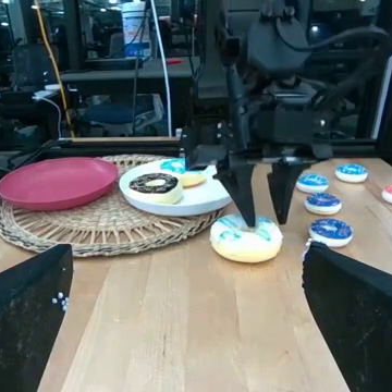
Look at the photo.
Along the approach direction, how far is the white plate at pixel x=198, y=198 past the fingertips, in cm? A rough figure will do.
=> 38
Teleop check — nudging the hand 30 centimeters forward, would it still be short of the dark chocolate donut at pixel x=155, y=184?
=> Yes
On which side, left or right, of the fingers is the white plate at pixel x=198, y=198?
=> right
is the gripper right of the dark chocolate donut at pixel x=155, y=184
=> Yes
